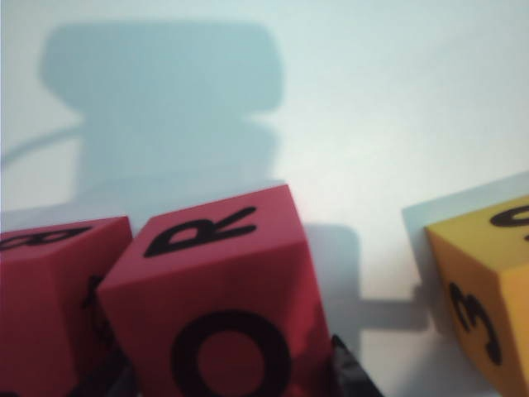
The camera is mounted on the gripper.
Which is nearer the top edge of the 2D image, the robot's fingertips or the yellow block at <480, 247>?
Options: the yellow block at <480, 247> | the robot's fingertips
the yellow block at <480, 247>
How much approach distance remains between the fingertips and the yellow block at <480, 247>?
0.023 m
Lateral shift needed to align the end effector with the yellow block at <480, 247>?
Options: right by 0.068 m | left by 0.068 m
right by 0.068 m
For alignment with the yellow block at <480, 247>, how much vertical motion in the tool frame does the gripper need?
Up by 0.016 m
